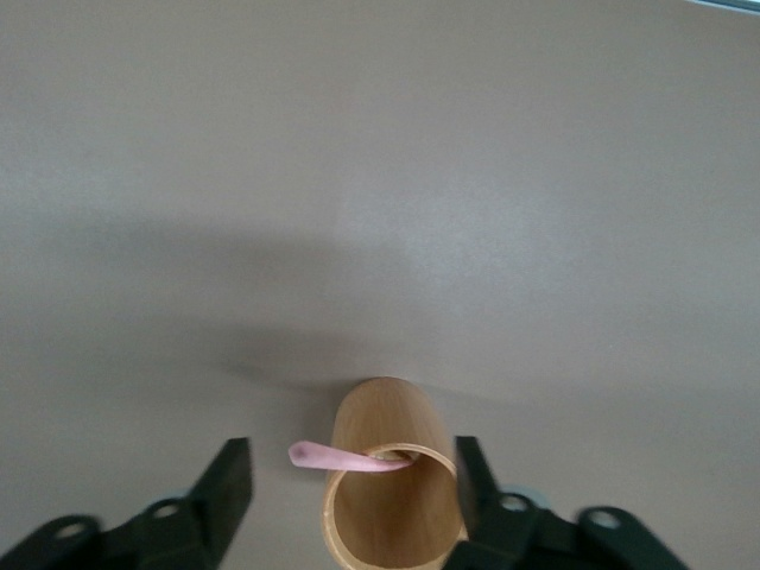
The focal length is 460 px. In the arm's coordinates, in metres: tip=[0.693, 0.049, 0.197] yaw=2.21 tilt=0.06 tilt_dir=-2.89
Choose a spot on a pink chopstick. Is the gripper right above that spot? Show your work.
Pink chopstick: at (339, 456)
Where the gripper would land: (361, 348)
Error right in the image ≈ -0.009 m
Error up in the image ≈ -0.026 m
Image right, in the arm's axes = (cos(yaw), sin(yaw)) = (cos(2.21), sin(2.21)) = (-0.597, 0.803)
Image up, in the arm's axes = (-sin(yaw), cos(yaw)) = (-0.803, -0.597)
Move = error right × image right + error up × image up = -0.009 × (-0.597, 0.803) + (-0.026) × (-0.803, -0.597) = (0.026, 0.008) m
Goal = tip + move = (0.693, 0.049) + (0.026, 0.008) = (0.719, 0.057) m
Length of the move = √(0.026² + 0.008²) = 0.027 m
Lined up (within 0.02 m)? 0.027 ≥ 0.02, so no
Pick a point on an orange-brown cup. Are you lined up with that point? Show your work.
Orange-brown cup: at (380, 410)
Where the gripper would land: (361, 348)
Error right in the image ≈ 0.013 m
Error up in the image ≈ -0.027 m
Image right, in the arm's axes = (cos(yaw), sin(yaw)) = (cos(2.21), sin(2.21)) = (-0.597, 0.803)
Image up, in the arm's axes = (-sin(yaw), cos(yaw)) = (-0.803, -0.597)
Move = error right × image right + error up × image up = 0.013 × (-0.597, 0.803) + (-0.027) × (-0.803, -0.597) = (0.014, 0.027) m
Goal = tip + move = (0.693, 0.049) + (0.014, 0.027) = (0.707, 0.076) m
Length of the move = √(0.014² + 0.027²) = 0.030 m
Lined up (within 0.02 m)? 0.030 ≥ 0.02, so no
